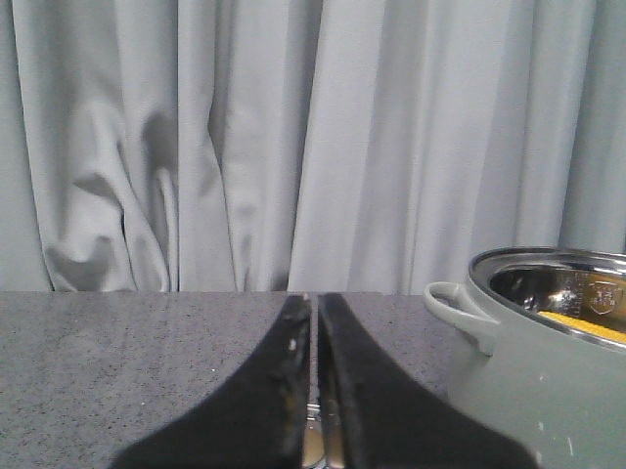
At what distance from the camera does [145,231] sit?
0.654 metres

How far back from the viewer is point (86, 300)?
0.629 metres

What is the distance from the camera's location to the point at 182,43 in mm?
589

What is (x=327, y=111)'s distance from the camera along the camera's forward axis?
0.635 meters

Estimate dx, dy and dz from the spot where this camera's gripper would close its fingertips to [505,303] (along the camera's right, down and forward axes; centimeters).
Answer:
(12.8, 2.6, 20.8)

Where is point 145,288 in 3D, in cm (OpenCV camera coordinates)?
(-23.5, 10.3, 67.5)

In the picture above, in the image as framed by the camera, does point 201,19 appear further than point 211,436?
Yes

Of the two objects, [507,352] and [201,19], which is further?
[201,19]

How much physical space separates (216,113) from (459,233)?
37.9 cm

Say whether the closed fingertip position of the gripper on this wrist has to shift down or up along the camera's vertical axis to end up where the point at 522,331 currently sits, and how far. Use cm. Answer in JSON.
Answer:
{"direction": "down", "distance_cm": 4.1}

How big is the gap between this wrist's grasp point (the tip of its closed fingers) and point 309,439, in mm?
311

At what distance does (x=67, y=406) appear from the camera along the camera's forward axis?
41.1cm

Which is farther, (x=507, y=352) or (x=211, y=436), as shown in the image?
(x=507, y=352)

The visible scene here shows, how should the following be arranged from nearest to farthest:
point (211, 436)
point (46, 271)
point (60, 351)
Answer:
point (211, 436), point (60, 351), point (46, 271)

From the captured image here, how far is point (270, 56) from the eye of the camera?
610 mm

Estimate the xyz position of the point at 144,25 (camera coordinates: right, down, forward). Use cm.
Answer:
(-20.5, -22.8, 58.7)

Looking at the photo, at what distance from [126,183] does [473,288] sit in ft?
1.559

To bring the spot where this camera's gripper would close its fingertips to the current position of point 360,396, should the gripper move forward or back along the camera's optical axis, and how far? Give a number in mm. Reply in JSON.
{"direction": "back", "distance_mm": 48}

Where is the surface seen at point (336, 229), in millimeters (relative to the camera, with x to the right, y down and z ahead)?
(33, 20, 677)

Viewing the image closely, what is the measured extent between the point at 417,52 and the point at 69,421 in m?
0.581

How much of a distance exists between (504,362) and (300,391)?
0.285m

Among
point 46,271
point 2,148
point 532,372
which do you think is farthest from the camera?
point 46,271

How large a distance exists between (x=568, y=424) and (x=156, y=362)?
37.0 centimetres

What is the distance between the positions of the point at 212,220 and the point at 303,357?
23.04 inches

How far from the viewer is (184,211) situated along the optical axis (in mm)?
638

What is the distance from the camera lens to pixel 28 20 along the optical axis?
54.7 cm

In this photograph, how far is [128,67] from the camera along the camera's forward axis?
60.0 cm
